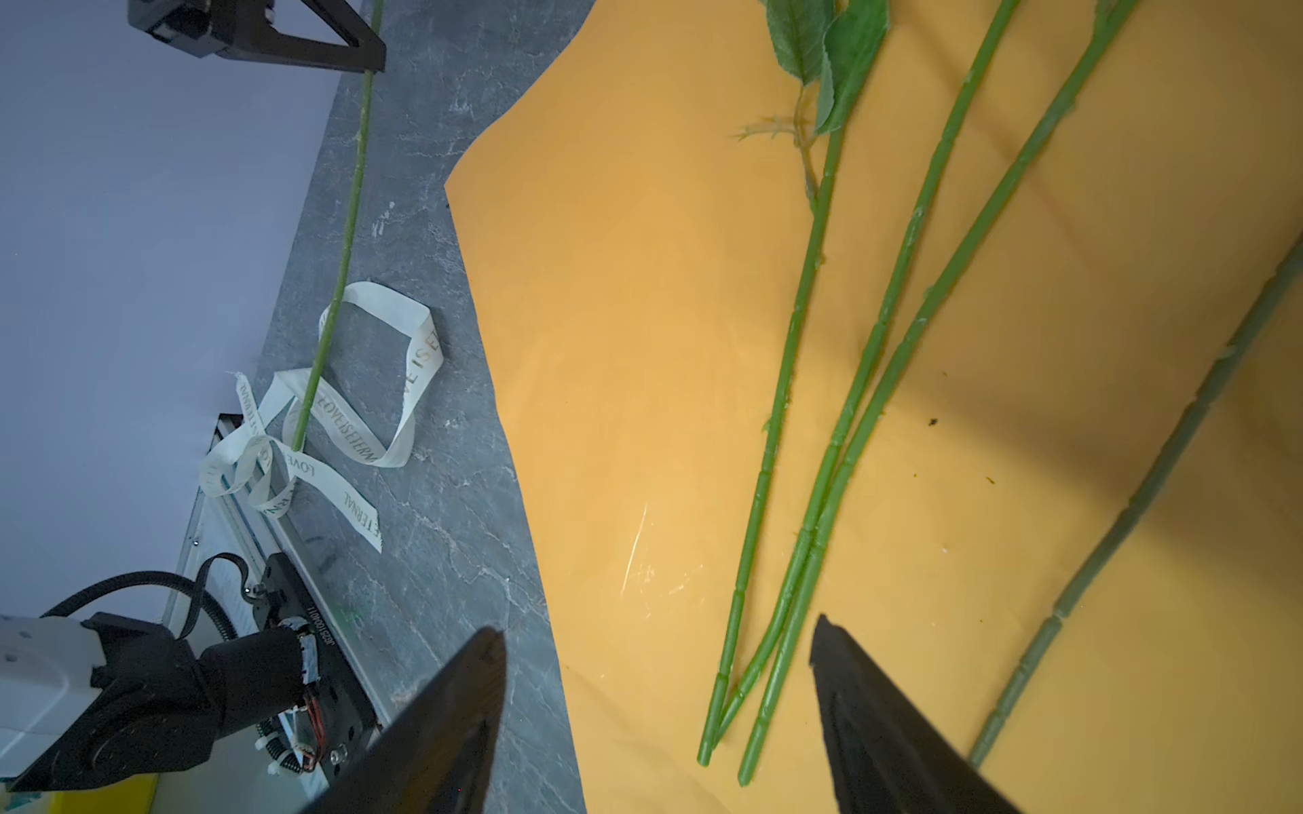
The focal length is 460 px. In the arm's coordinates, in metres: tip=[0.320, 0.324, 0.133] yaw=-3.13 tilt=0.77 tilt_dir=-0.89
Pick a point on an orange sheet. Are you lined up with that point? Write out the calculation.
Orange sheet: pixel (635, 227)
Where the gripper would land if lowered straight down: (792, 548)
Gap right in the image ≈ -0.080 m
Gap up in the image ≈ 0.152 m
Image right, in the arm's axes = (cos(yaw), sin(yaw)) = (cos(-3.13), sin(-3.13)) = (-1.000, -0.012)
Image up, in the arm's axes = (-sin(yaw), cos(yaw)) = (0.012, -1.000)
Move = gap right · image right + gap up · image up = -0.080 · (-1.000, -0.012) + 0.152 · (0.012, -1.000) = (0.082, -0.151) m
New position = tip + move = (0.320, 0.324) + (0.082, -0.151) = (0.402, 0.173) m
Distance to move = √(0.082² + (-0.151)²) = 0.172 m
Lined up (within 0.02 m)? 0.172 ≥ 0.02, so no
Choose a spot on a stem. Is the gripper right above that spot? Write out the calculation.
Stem: pixel (1133, 504)
Where the gripper would land if lowered straight down: (792, 548)
Gap right in the image ≈ 0.105 m
Gap up in the image ≈ 0.023 m
Image right, in the arm's axes = (cos(yaw), sin(yaw)) = (cos(-3.13), sin(-3.13)) = (-1.000, -0.012)
Image up, in the arm's axes = (-sin(yaw), cos(yaw)) = (0.012, -1.000)
Move = gap right · image right + gap up · image up = 0.105 · (-1.000, -0.012) + 0.023 · (0.012, -1.000) = (-0.105, -0.024) m
New position = tip + move = (0.320, 0.324) + (-0.105, -0.024) = (0.215, 0.300) m
Distance to move = √((-0.105)² + (-0.024)²) = 0.108 m
Lined up (within 0.02 m)? 0.108 ≥ 0.02, so no
